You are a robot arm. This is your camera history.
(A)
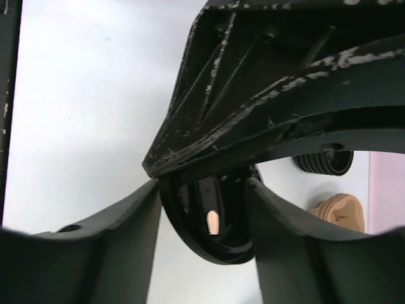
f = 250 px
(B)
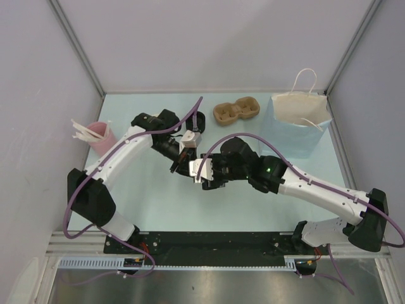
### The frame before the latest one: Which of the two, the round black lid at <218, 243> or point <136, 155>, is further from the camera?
Point <136, 155>

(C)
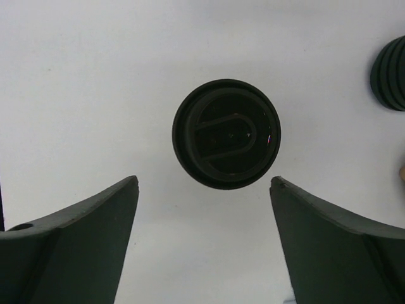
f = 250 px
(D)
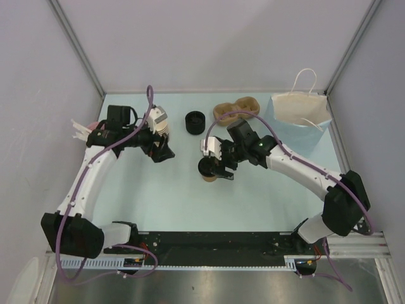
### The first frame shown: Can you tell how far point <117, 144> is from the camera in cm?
33.3 centimeters

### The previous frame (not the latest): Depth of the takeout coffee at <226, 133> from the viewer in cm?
18.7 centimeters

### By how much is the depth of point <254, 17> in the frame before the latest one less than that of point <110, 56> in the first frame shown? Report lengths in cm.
4.5 centimeters

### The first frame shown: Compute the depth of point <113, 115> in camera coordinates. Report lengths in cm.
33.1 centimeters

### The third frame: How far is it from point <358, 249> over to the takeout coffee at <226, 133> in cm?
13.2 centimeters

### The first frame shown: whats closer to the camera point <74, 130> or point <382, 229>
Point <74, 130>

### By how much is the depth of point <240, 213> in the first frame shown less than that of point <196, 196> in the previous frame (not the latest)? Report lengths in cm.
12.2 centimeters

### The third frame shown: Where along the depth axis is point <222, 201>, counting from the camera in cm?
29.3 centimeters

